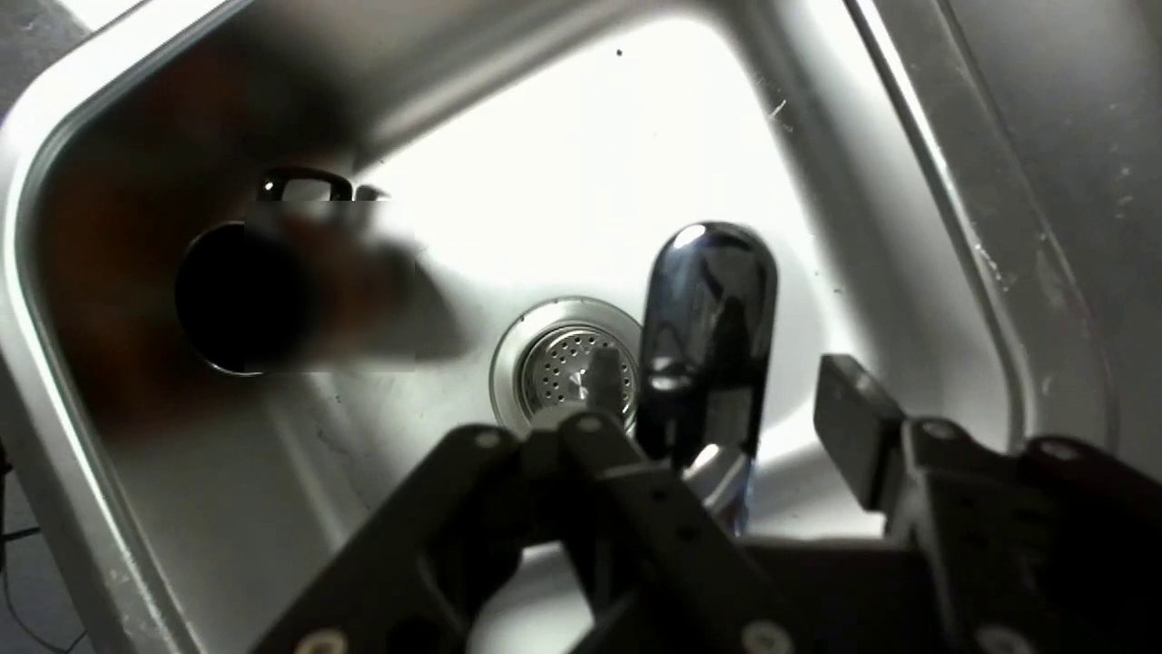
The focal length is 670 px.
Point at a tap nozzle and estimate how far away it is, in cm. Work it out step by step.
Pixel: (713, 310)
Opposite edges: (693, 461), (719, 222)
Apparent size = sqrt((719 - 693)^2 + (461 - 222)^2) = 240 px
Physical size ≈ 5.2 cm
Distance from the camera = focal length * physical size / apparent size = 670 * 5.2 / 240 = 14.5 cm
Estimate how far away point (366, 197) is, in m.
0.471
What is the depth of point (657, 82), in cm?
43.3
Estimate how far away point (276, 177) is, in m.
0.386
